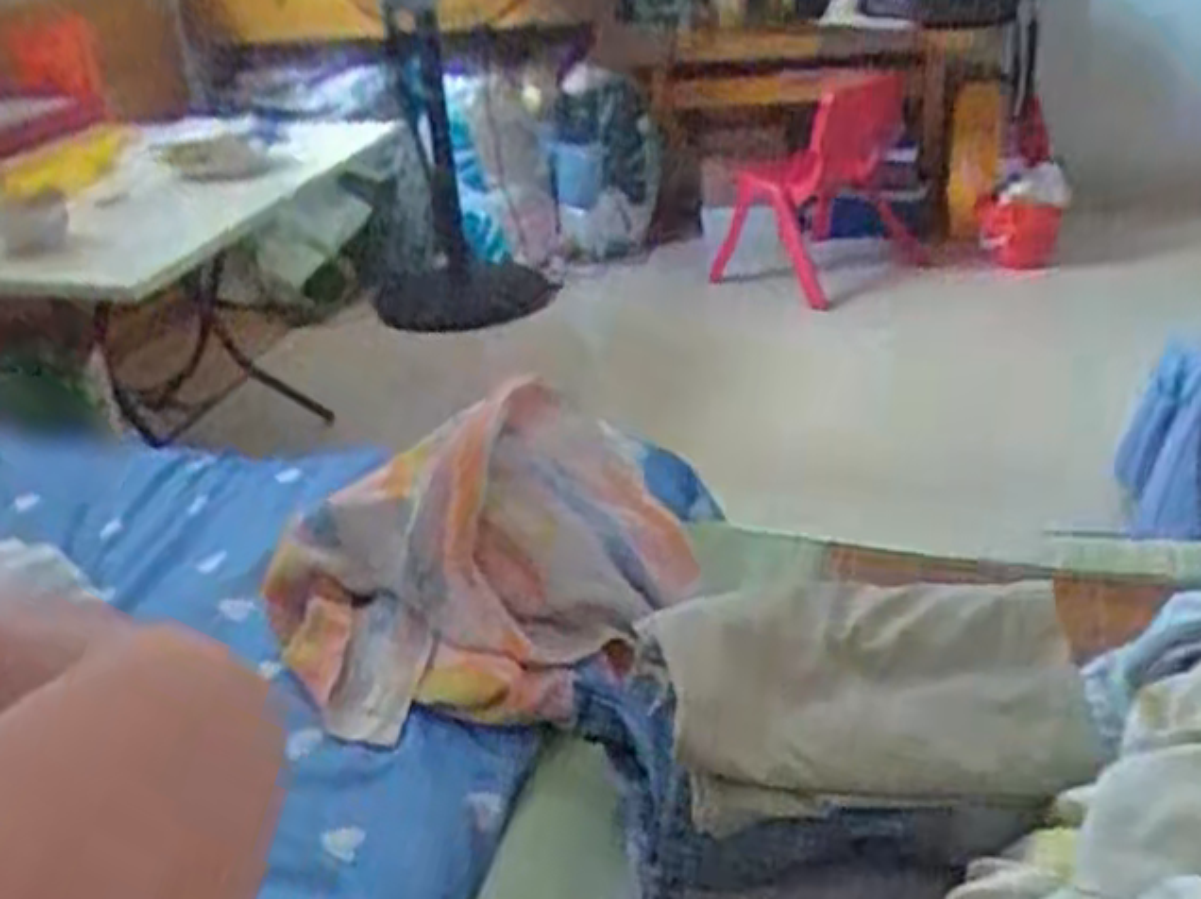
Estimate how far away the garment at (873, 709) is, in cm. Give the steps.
Edges: (673, 714), (1081, 676)
Real size: about 25.3 cm
Size in pixels = sqrt((1081 - 673)^2 + (714 - 676)^2) = 410 px
Focal length: about 1280 px
Depth = focal length * real size / size in pixels = 1280 * 25.3 / 410 = 79.0 cm
